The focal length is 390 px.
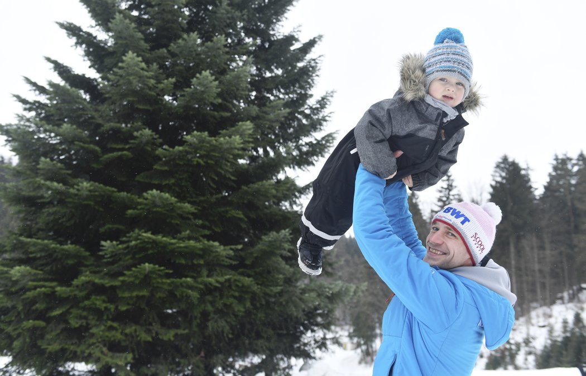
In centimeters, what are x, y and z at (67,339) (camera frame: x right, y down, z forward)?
(-287, 193, 490)

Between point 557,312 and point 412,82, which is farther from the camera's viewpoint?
point 557,312

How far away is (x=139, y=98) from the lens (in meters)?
5.78

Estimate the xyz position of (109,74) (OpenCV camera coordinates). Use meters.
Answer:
(-2.77, -1.71, 5.80)

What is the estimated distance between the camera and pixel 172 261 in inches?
213

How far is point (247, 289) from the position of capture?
5.51m

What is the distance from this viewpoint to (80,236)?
589 centimetres

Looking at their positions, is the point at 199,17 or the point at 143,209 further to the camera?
the point at 199,17

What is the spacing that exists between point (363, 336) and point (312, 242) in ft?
95.0

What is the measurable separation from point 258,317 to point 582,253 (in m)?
27.6

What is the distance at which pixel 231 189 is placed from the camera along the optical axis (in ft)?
21.4

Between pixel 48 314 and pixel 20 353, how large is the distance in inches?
35.9

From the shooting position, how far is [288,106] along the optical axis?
7883 millimetres

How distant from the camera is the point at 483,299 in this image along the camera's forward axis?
1.26 metres

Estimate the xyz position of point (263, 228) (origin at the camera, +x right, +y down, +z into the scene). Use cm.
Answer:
(-51, 70, 675)

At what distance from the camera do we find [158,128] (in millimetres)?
6348

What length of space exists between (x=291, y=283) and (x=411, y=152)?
214 inches

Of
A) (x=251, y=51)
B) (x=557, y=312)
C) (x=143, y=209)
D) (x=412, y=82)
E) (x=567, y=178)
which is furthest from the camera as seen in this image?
(x=567, y=178)

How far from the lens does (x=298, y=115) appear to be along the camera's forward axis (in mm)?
7973

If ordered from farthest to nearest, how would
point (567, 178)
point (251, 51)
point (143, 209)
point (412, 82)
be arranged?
point (567, 178) > point (251, 51) > point (143, 209) > point (412, 82)

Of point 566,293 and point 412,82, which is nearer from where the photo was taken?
point 412,82

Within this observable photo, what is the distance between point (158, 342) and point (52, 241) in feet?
6.80

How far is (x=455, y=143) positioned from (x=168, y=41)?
6387 mm
